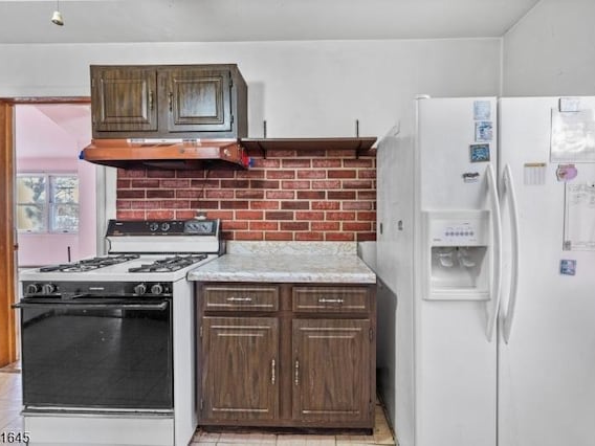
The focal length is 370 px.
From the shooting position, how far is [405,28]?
237cm

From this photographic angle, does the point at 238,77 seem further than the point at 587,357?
Yes

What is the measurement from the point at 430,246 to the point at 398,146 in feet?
1.79

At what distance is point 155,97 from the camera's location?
7.21 ft

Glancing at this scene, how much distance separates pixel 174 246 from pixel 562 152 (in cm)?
222

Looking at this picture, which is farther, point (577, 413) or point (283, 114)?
point (283, 114)

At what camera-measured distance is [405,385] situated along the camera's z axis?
1.64 m

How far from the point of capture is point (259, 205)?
2.60 metres

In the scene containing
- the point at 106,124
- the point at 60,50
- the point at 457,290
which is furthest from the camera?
the point at 60,50

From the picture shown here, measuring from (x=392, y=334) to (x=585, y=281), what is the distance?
2.94ft

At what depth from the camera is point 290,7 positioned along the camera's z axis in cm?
215

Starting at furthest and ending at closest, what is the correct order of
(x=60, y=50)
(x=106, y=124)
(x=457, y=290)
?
(x=60, y=50)
(x=106, y=124)
(x=457, y=290)

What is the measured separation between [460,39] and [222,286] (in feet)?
7.49

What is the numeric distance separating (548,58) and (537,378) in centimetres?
178

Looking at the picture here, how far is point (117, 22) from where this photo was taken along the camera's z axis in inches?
92.4

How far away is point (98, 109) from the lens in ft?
7.30

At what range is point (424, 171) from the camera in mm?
1449

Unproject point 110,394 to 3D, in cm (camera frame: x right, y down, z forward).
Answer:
(-88, 81, 176)

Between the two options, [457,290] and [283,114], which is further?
[283,114]

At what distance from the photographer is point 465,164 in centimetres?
144

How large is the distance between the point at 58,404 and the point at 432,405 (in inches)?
67.8

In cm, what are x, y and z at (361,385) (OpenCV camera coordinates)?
(32, 82, 182)

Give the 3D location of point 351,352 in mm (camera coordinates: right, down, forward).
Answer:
(271, 645, 1814)
